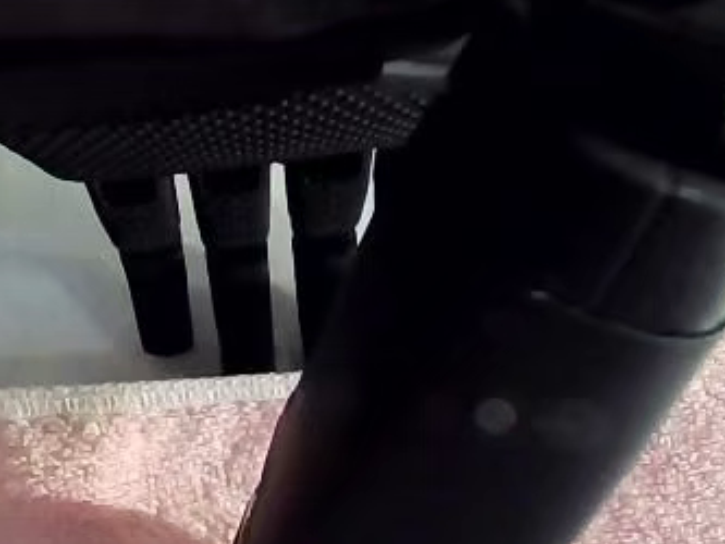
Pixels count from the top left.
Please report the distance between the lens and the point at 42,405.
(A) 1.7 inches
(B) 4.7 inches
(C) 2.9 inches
B
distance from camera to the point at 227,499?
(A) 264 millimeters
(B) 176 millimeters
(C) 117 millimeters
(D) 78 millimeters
C
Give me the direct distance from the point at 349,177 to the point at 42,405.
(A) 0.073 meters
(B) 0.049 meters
A
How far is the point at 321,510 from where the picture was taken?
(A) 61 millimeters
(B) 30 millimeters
A
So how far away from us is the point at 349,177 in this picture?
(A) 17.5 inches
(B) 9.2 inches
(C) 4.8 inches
C
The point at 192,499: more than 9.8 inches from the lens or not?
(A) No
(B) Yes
A
